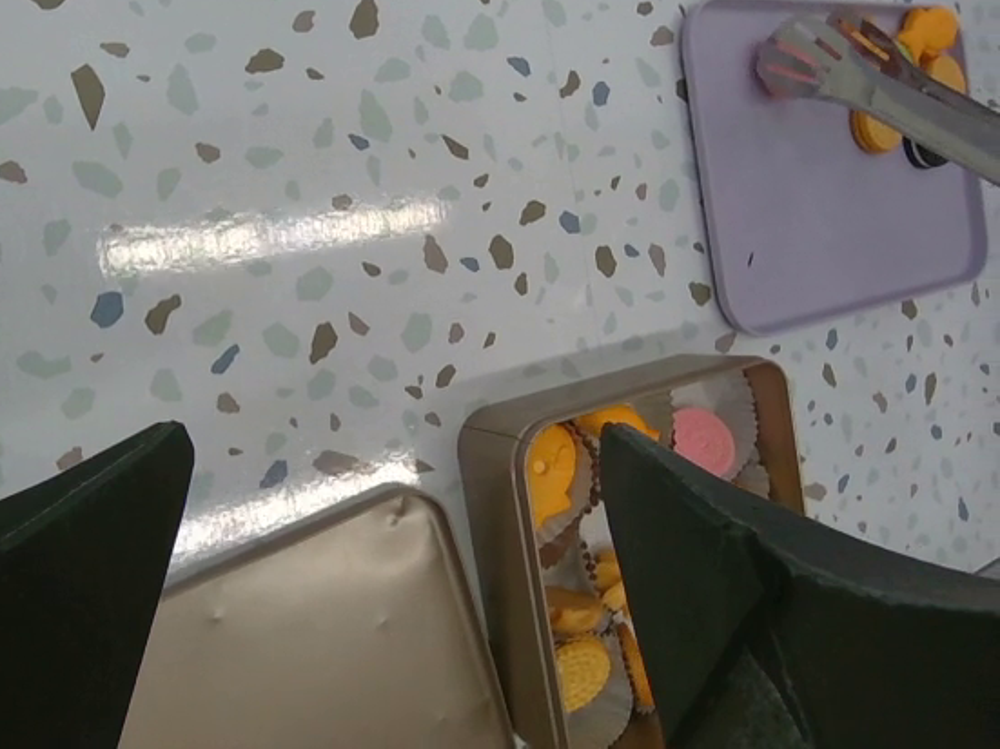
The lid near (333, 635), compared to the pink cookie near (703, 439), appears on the left side in the image.
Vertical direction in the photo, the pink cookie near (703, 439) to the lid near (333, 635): down.
